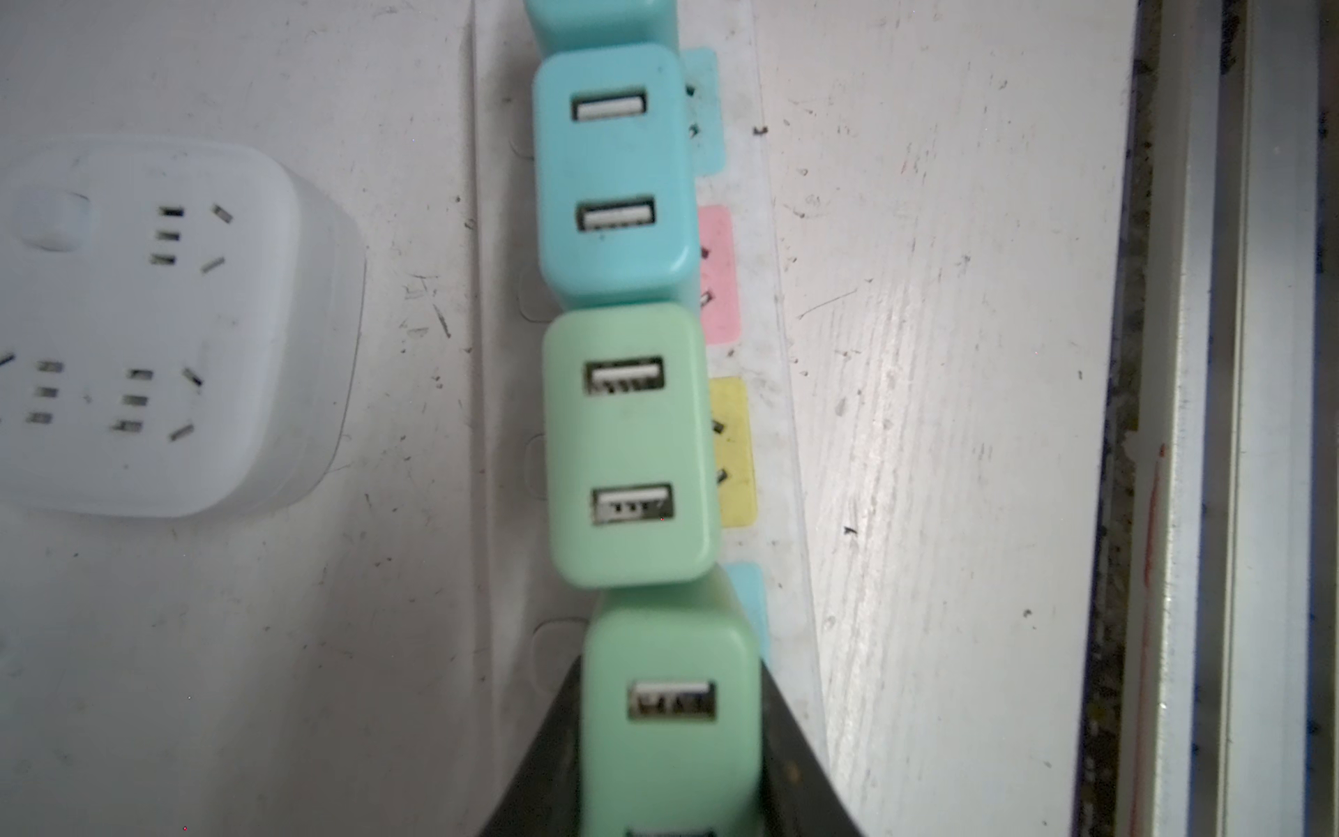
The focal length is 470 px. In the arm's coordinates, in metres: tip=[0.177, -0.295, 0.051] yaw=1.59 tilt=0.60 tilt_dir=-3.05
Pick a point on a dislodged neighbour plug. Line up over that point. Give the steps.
Dislodged neighbour plug: pixel (626, 443)
Spot straight below the gripper: (662, 680)
Error right in the picture ≈ -0.003 m
Error up in the picture ≈ 0.042 m
Picture right, in the arm's axes = (cos(yaw), sin(yaw)) = (cos(1.59), sin(1.59)) = (-0.019, 1.000)
Picture up, in the arm's axes = (-sin(yaw), cos(yaw)) = (-1.000, -0.019)
Move = error right × picture right + error up × picture up = -0.003 × (-0.019, 1.000) + 0.042 × (-1.000, -0.019) = (-0.042, -0.004) m
New position = tip + move = (0.177, -0.295) + (-0.042, -0.004) = (0.135, -0.299) m
Distance to move = √((-0.042)² + (-0.004)²) = 0.042 m
Lined up before the move (within 0.02 m)? 0.042 ≥ 0.02, so no
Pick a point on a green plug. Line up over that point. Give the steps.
Green plug: pixel (670, 697)
Spot straight below the gripper: (662, 680)
Error right in the picture ≈ 0.003 m
Error up in the picture ≈ 0.009 m (measured in the arm's xy plane; from this camera angle, the point appears below the landing spot)
Picture right, in the arm's axes = (cos(yaw), sin(yaw)) = (cos(1.59), sin(1.59)) = (-0.019, 1.000)
Picture up, in the arm's axes = (-sin(yaw), cos(yaw)) = (-1.000, -0.019)
Move = error right × picture right + error up × picture up = 0.003 × (-0.019, 1.000) + 0.009 × (-1.000, -0.019) = (-0.009, 0.003) m
New position = tip + move = (0.177, -0.295) + (-0.009, 0.003) = (0.168, -0.292) m
Distance to move = √((-0.009)² + 0.003²) = 0.009 m
Lined up before the move (within 0.02 m)? 0.009 < 0.02, so yes
